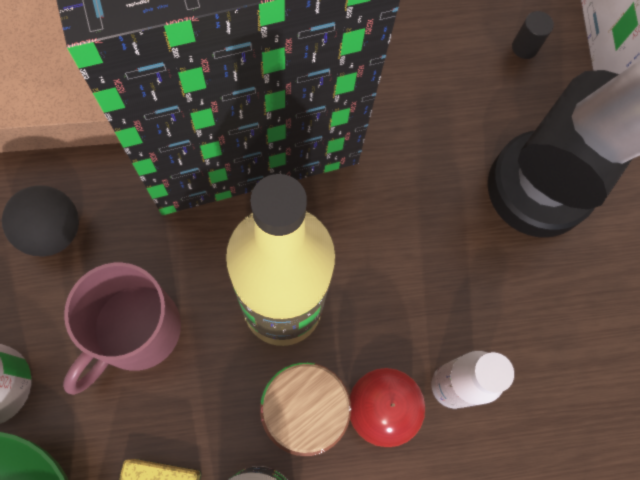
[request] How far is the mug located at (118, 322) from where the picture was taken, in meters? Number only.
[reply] 0.627
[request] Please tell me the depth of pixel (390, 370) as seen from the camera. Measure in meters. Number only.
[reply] 0.586
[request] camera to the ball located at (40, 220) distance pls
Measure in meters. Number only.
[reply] 0.591
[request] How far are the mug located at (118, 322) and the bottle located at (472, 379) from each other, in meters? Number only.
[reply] 0.330
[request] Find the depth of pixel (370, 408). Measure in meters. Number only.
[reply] 0.562
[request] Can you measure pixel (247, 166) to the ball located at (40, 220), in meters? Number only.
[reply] 0.190
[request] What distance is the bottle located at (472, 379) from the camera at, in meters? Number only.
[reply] 0.514
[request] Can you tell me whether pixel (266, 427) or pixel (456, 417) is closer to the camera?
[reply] pixel (266, 427)
